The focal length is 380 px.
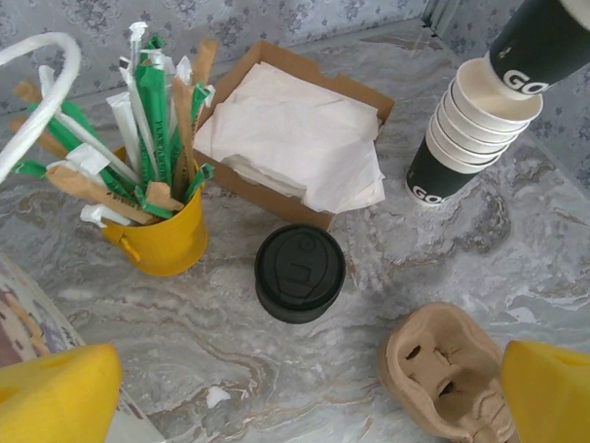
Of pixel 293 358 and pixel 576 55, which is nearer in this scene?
pixel 576 55

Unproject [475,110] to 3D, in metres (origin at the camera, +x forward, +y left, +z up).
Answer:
(0.355, -0.171, 0.105)

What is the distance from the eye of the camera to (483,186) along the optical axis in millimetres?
538

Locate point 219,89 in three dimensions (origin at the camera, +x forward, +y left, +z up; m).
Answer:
(0.497, 0.098, 0.172)

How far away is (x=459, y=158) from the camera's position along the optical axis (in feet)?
1.33

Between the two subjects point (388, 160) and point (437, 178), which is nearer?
point (437, 178)

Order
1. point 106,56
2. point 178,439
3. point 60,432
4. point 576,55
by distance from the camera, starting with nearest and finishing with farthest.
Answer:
point 60,432, point 576,55, point 178,439, point 106,56

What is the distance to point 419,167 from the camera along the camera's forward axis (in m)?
0.46

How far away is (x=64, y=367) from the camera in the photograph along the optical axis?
0.08 m

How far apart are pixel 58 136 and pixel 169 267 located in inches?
6.76

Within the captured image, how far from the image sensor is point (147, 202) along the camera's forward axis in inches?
9.53

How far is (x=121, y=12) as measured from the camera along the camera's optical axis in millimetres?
479

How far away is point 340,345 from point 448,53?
56.3 centimetres

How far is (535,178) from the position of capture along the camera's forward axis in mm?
558

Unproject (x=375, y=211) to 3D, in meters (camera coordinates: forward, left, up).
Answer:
(0.494, -0.104, 0.013)

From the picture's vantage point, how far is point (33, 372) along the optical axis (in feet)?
0.25

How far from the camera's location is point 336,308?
42.5cm

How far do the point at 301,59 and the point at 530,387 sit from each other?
52.6cm

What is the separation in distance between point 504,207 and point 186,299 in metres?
0.44

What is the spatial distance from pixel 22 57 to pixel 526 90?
0.56m

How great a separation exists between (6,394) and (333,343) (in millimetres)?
362

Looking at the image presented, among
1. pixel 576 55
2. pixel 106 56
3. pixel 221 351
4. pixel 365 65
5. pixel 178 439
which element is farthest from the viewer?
pixel 365 65
